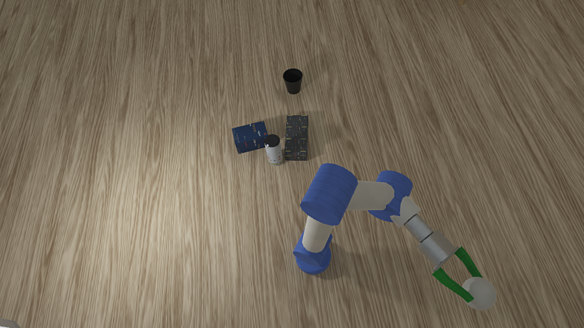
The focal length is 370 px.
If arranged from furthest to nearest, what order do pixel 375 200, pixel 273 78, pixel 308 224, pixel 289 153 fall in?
pixel 273 78, pixel 289 153, pixel 308 224, pixel 375 200

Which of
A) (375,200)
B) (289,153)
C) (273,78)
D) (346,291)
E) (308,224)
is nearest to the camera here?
(375,200)

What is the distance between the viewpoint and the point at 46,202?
1.327 meters

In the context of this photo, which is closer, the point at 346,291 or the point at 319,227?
the point at 319,227

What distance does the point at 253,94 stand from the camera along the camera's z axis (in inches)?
59.97

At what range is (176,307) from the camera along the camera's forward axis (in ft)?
3.680

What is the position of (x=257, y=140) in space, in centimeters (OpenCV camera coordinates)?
(-12.3, -8.6, 133.9)

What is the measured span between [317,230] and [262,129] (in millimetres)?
596

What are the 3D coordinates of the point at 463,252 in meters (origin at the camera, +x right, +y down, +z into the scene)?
(0.387, 0.201, 0.839)

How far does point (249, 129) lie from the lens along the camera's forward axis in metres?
1.349

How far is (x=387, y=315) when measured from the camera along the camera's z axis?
42.44 inches

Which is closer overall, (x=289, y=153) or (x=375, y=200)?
(x=375, y=200)

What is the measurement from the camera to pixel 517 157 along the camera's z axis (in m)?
1.310

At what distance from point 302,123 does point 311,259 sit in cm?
54.9

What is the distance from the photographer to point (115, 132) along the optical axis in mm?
1466

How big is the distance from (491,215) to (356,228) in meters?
0.438

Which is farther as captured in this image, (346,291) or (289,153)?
(289,153)

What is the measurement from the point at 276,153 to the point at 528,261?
852 millimetres

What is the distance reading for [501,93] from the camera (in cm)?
145.5

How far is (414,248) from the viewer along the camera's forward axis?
1.170m

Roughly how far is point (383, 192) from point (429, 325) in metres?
0.506

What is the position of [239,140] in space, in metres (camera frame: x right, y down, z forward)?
(-0.187, -0.085, 1.329)

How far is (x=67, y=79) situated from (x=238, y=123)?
0.823m
